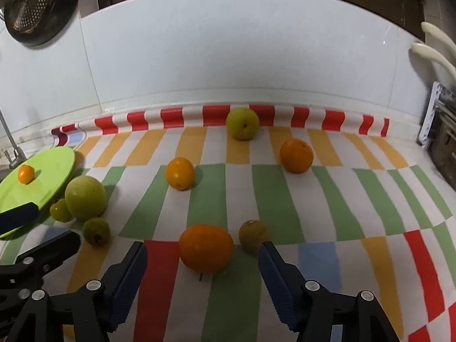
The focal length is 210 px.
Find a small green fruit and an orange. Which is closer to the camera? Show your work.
Small green fruit: pixel (96, 230), depth: about 16.9 cm
Orange: pixel (206, 247), depth: about 13.6 cm
Compare the depths: 13.6 < 16.9
Closer: orange
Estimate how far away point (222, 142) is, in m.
0.299
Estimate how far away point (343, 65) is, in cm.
24.5
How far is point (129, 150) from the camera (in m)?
0.308
